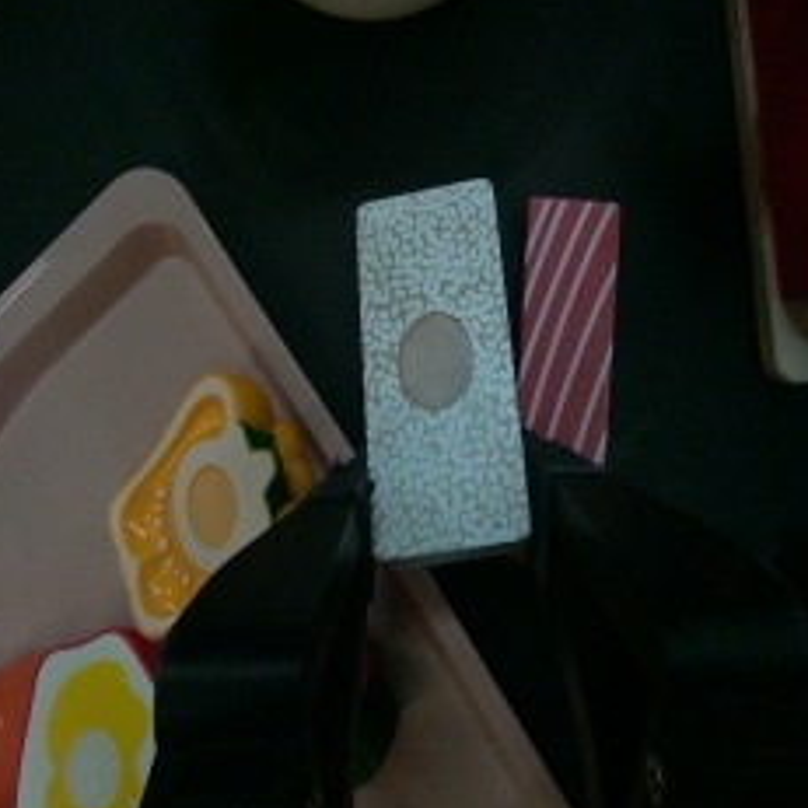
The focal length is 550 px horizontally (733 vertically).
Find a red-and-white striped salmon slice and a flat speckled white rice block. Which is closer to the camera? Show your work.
Red-and-white striped salmon slice: pixel (571, 309), depth: about 14.8 cm
Flat speckled white rice block: pixel (442, 369), depth: about 12.7 cm
Comparison: 12.7 < 14.8
Closer to the camera: flat speckled white rice block
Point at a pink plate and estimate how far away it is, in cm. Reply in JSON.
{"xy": [120, 323], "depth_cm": 17.3}
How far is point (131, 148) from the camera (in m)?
0.174
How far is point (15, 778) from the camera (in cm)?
15.4
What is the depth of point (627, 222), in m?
0.158
